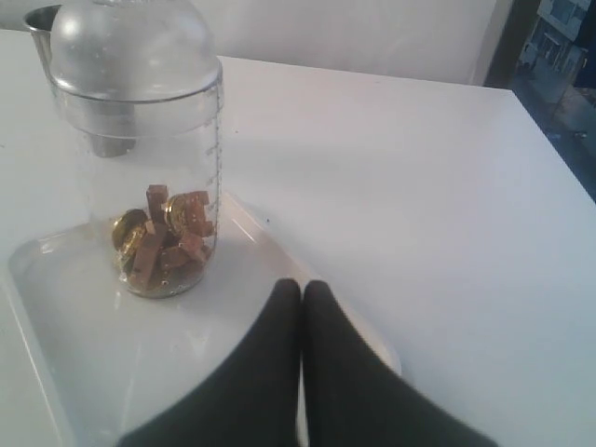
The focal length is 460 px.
Question: Distance of the white tray at pixel (x=56, y=354) from the lens?
Answer: 10.9 inches.

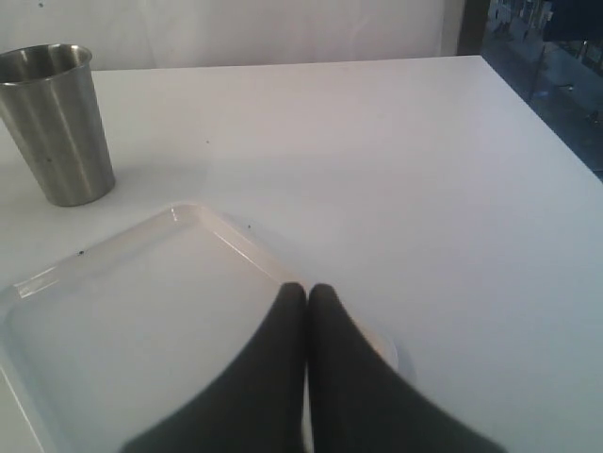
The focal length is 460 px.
Question: Distance of the flat white plastic tray at pixel (x=105, y=293) from the lens?
Answer: 13.5 inches.

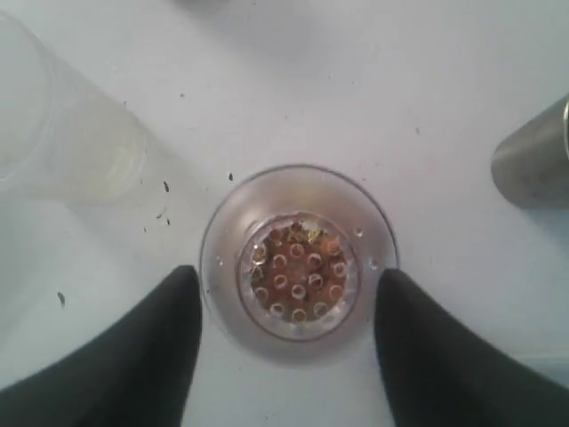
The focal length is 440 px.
Question: Distance of the steel cup at pixel (x=532, y=160) from the lens?
Answer: 10.8 inches.

